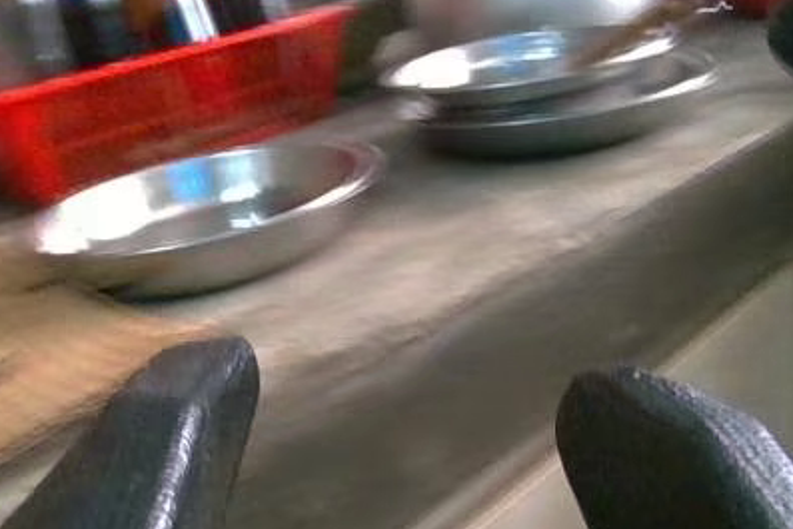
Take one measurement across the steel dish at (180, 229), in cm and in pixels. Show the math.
Actual size ≈ 15.0 cm
Edge pixels: (45, 263), (372, 181)
Apparent size = √((372 - 45)² + (263 - 181)²) = 337 px
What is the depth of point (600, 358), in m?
0.351
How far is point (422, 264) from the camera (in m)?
0.329
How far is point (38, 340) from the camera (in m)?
0.311
